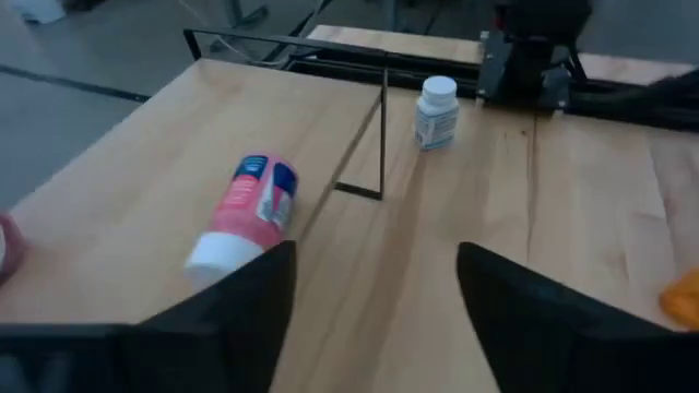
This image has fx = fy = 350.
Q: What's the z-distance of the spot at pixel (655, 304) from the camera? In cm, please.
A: About 31.9 centimeters
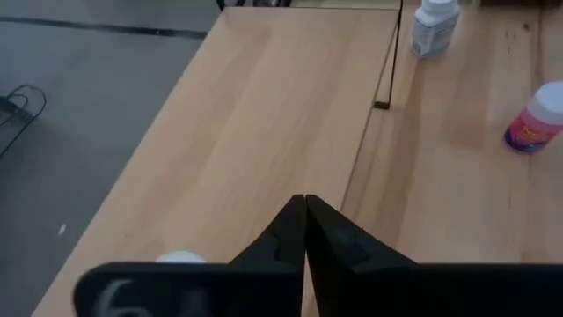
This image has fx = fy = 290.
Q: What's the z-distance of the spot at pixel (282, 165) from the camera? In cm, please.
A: About 21.8 centimeters
